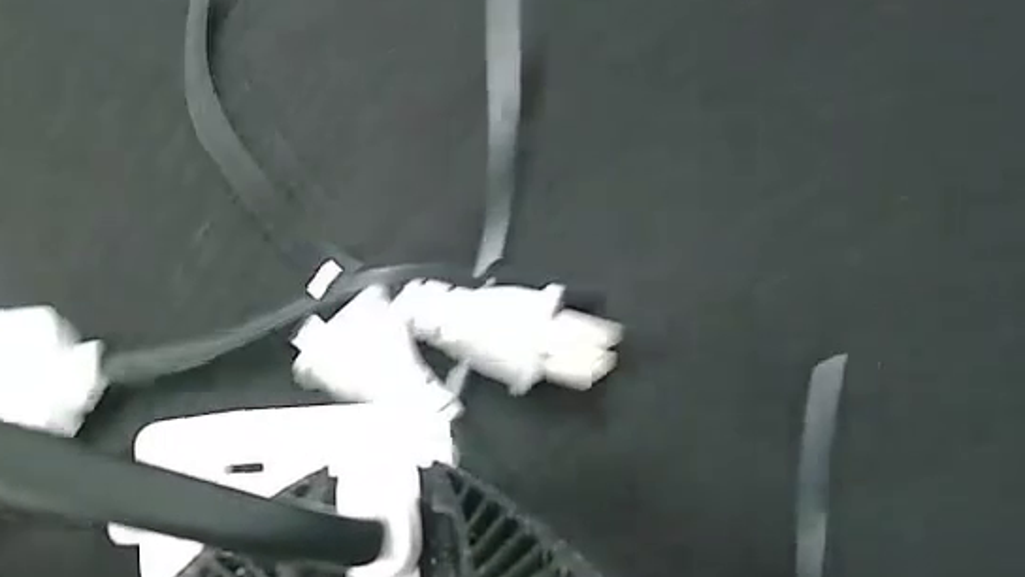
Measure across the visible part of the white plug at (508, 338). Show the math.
Actual span: about 5.0 cm
Endpoints: (416, 336), (617, 342)
Apparent span = sqrt((617 - 416)^2 + (342 - 336)^2) = 201 px
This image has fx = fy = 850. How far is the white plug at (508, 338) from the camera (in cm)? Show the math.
Distance from the camera = focal length * actual span / apparent span = 850 * 5.0 / 201 = 21.1 cm
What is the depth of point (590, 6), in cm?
25.5
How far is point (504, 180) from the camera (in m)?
0.238
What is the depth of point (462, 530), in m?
0.115
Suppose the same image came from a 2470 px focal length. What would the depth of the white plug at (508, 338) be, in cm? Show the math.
Distance from the camera = focal length * actual span / apparent span = 2470 * 5.0 / 201 = 61.4 cm
